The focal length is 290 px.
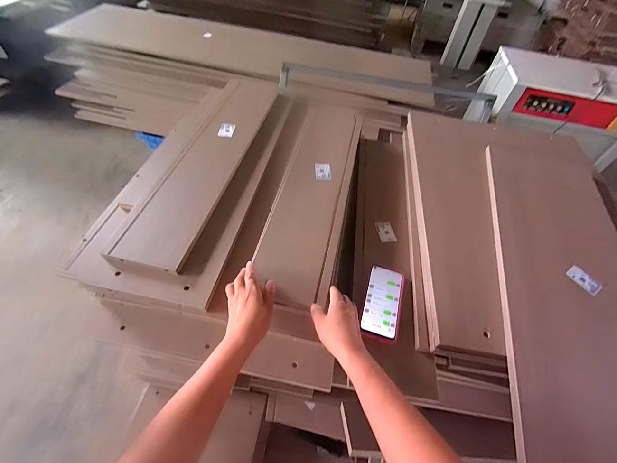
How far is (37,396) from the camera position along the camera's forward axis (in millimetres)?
1273

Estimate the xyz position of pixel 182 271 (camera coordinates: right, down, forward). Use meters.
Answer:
(-0.251, 0.080, 0.588)

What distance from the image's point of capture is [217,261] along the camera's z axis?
2.011ft

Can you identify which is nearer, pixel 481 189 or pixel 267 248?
pixel 267 248

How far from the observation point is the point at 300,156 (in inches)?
33.10

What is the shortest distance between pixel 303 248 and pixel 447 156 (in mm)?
575

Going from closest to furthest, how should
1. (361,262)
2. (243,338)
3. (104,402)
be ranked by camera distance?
(243,338) < (361,262) < (104,402)

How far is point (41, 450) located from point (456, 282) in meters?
1.65

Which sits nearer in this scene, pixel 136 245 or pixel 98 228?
pixel 136 245

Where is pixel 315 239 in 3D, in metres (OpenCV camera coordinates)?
(0.016, 0.018, 0.645)

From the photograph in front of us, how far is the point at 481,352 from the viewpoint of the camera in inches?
21.38

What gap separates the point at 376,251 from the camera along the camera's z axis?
2.301ft

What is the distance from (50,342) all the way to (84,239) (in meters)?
1.16

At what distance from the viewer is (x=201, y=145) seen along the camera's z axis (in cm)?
81.7

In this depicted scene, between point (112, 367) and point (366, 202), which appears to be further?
point (112, 367)

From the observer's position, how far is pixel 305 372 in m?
0.62

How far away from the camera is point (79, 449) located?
1155mm

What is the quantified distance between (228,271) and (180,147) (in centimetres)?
41.8

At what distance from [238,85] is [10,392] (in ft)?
5.28

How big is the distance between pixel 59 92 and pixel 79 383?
170.0 cm

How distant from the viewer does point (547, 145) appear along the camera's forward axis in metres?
0.97

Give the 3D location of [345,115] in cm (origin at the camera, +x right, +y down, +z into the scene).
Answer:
(12.5, -39.3, 99.6)

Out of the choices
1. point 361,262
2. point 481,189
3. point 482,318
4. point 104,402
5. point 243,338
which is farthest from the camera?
point 104,402
